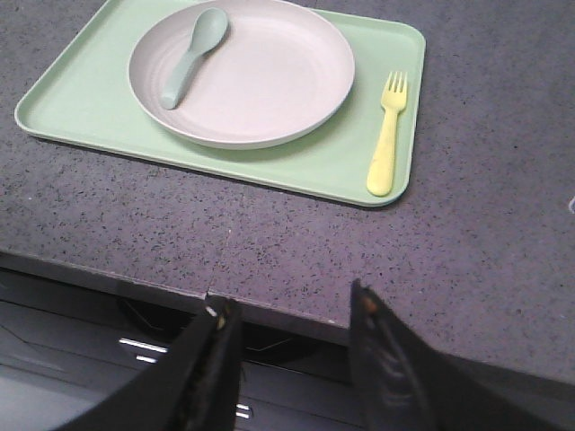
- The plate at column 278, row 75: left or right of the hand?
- left
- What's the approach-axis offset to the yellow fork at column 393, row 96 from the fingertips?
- ~0.369 m
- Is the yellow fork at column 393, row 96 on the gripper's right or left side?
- right
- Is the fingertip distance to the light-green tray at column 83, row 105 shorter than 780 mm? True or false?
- true
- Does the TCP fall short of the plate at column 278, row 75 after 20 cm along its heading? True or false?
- true
